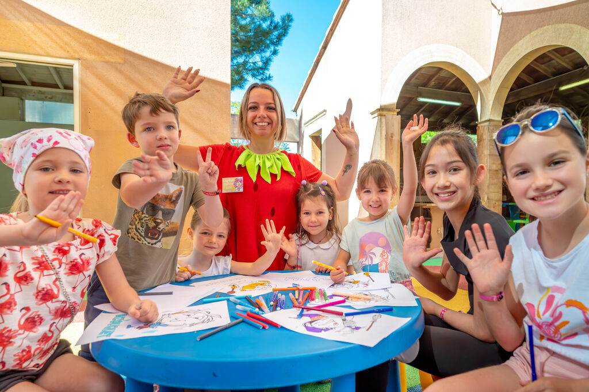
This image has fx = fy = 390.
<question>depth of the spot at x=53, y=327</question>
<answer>76.6 cm</answer>
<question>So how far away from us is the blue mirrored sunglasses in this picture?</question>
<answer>70.1 cm</answer>
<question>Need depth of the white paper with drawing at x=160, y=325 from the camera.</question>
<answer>70.0 cm</answer>
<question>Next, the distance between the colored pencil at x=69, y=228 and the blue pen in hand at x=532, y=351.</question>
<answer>89.7 cm</answer>
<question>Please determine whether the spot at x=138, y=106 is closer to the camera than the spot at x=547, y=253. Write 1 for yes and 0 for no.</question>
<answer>0</answer>
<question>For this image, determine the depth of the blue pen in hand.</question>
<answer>72.3 cm</answer>
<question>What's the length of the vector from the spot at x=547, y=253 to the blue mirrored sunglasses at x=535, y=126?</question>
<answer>24.1 cm</answer>
